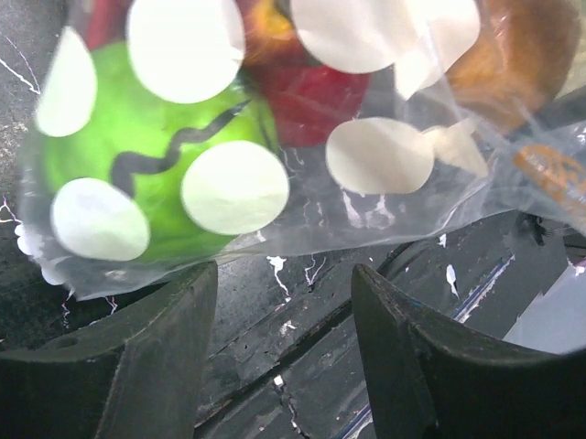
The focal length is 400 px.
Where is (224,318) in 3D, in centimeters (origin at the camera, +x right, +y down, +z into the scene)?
(-3.5, 5.2, 20.4)

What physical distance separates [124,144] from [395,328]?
0.265 feet

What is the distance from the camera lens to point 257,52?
0.311 ft

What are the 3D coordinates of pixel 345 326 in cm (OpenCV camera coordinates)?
(3.4, 6.9, 25.4)

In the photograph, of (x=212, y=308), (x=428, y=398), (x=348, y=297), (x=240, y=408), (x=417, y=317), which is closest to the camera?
(x=428, y=398)

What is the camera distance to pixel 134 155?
0.103 m

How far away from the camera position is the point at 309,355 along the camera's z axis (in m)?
0.238

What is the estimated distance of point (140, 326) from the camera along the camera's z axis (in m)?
0.083

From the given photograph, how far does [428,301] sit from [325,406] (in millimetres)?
114

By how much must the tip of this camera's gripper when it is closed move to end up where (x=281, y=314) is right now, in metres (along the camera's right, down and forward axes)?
(-0.003, 0.035, 0.078)

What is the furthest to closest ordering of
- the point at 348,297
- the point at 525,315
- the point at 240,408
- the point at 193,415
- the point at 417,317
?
the point at 525,315 > the point at 348,297 > the point at 240,408 > the point at 193,415 > the point at 417,317

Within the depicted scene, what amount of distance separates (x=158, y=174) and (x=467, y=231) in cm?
28.9

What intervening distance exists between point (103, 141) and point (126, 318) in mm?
46

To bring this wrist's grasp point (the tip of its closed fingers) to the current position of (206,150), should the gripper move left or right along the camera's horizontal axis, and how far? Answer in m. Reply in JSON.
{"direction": "left", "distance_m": 0.019}

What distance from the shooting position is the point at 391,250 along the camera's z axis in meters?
0.278

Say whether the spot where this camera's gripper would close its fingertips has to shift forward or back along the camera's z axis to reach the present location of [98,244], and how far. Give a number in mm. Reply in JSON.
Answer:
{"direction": "back", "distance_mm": 32}

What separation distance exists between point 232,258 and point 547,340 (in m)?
0.359

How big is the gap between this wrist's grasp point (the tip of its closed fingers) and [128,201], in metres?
0.063

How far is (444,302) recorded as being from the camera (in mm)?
309

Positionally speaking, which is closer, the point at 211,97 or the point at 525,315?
the point at 211,97

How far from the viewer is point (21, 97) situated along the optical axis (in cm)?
15.7

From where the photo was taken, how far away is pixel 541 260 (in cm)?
39.2

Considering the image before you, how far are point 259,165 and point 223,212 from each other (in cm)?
1.8

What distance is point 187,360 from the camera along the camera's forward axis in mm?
107

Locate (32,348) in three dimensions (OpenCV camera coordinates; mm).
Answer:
(-105, 52, 156)

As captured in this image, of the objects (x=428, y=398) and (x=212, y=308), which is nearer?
(x=428, y=398)
